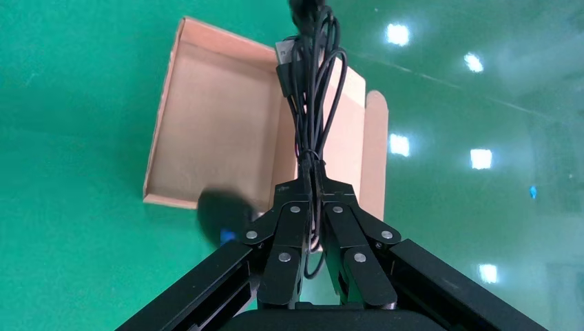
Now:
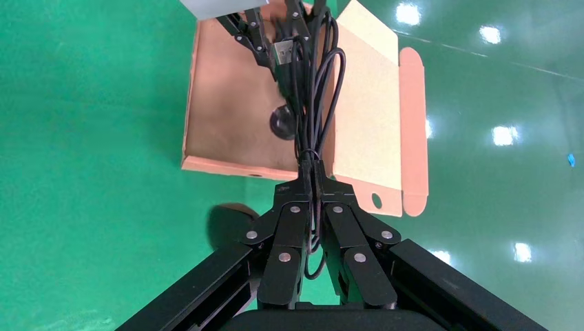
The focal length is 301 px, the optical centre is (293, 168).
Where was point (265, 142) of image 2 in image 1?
[227, 179]
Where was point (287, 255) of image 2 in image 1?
on the gripper
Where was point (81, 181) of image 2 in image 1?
[41, 214]
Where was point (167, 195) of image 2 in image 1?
[128, 227]
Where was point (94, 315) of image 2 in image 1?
out of view
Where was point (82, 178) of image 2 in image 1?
[42, 211]
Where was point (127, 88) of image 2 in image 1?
[93, 121]
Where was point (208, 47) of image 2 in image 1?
[177, 82]
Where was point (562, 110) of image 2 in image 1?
[530, 143]
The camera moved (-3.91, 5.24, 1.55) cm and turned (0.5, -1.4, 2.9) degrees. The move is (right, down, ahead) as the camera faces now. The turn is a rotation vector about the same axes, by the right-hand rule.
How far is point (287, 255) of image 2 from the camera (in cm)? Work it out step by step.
In image 1: it moves with the camera, so can't triangulate
Depth by eye ~ 9.4 cm
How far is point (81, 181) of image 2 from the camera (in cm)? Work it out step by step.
In image 1: (41, 214)
Lens distortion: small
With the camera's turn undone = (41, 214) rotated by (-0.5, 1.4, -2.9) degrees = (56, 228)
Disparity in y = 228 - 181 = 47 px
Pixels from centre = 228 - 168 = 60 px
Depth = (focal length * move down - pixels from centre * move ahead) / disparity = (301 * 5.24 - 60 * 1.55) / 47 = (1577.24 - 93) / 47 = 1484.24 / 47 = 31.6 cm
